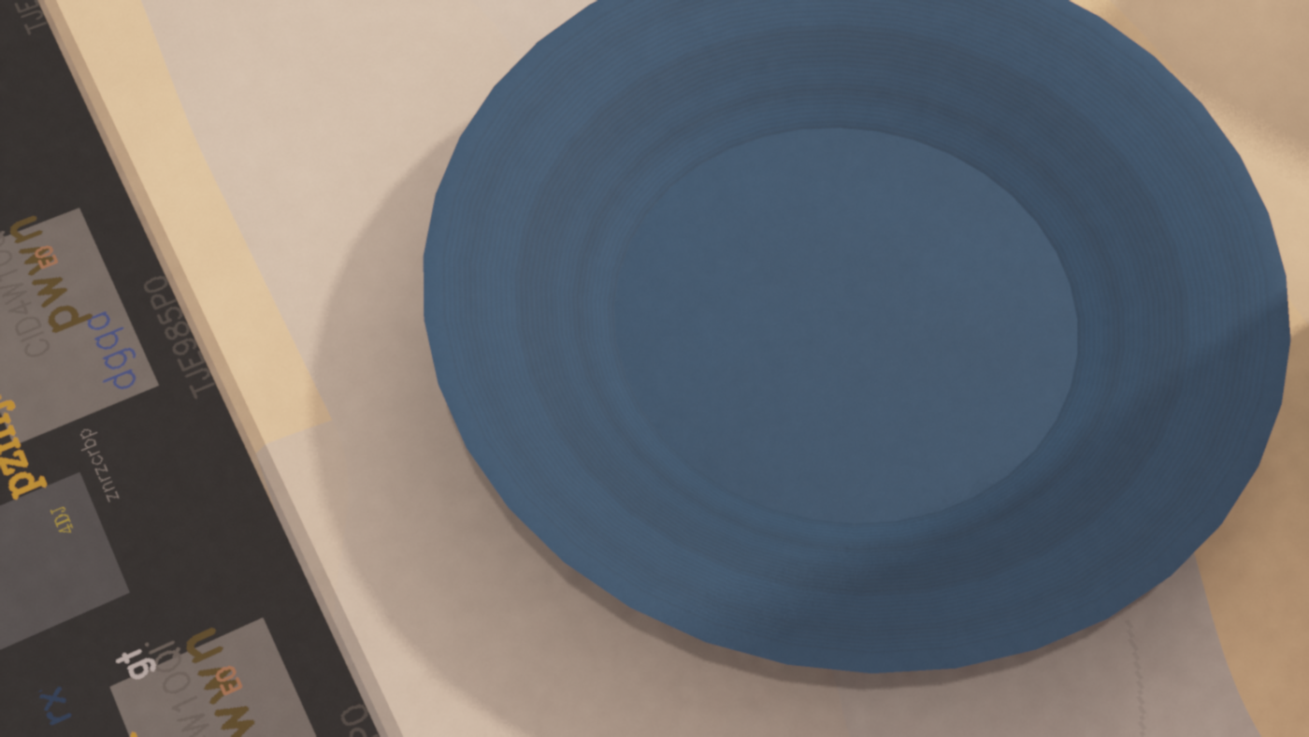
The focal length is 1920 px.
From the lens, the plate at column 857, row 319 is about 0.328 m away.
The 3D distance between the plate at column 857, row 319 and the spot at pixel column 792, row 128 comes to 0.042 m.
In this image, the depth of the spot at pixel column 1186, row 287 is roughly 0.322 m.
